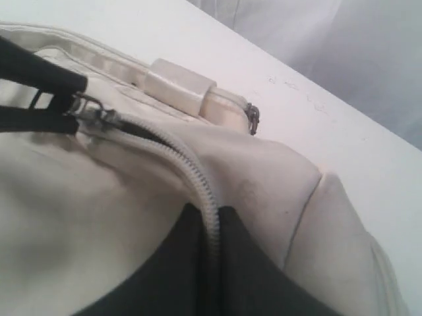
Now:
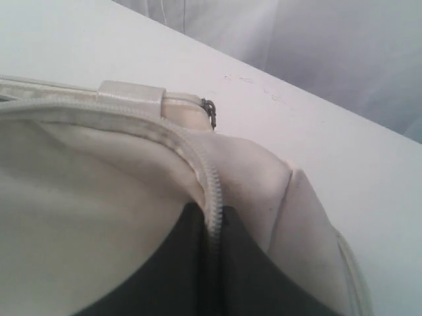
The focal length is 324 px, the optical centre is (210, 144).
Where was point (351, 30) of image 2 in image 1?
[409, 50]
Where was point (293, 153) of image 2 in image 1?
[328, 166]
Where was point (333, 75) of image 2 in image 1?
[380, 93]
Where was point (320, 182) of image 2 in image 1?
[353, 201]
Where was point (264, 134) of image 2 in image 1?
[302, 143]
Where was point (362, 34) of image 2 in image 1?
[420, 55]
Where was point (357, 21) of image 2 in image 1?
[417, 41]
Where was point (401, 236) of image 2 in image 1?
out of view
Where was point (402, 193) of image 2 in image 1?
out of view
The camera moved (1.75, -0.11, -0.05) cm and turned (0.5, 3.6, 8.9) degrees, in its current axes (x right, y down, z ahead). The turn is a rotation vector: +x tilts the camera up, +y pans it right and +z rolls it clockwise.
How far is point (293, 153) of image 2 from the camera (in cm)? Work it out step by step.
In image 1: (328, 166)
Lens distortion: small
Corrected for the turn = (328, 166) rotated by (-0.5, -3.6, -8.9) degrees = (308, 152)
Shift in x = 308 − 293 = 15 px
Pixels from centre = 308 − 210 = 98 px
Depth = (focal length × move right − pixels from centre × move ahead) / shift = (324 × 1.75 − 98 × (-0.05)) / 15 = (567 − (-4.9)) / 15 = 571.9 / 15 = 38.1 cm
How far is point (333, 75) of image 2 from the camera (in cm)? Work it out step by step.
In image 1: (380, 93)
Lens distortion: small
Corrected for the turn = (380, 93) rotated by (-0.5, -3.6, -8.9) degrees = (345, 74)
Shift in x = 345 − 333 = 12 px
Pixels from centre = 345 − 210 = 135 px
Depth = (focal length × move right − pixels from centre × move ahead) / shift = (324 × 1.75 − 135 × (-0.05)) / 12 = (567 − (-6.75)) / 12 = 573.75 / 12 = 47.8 cm
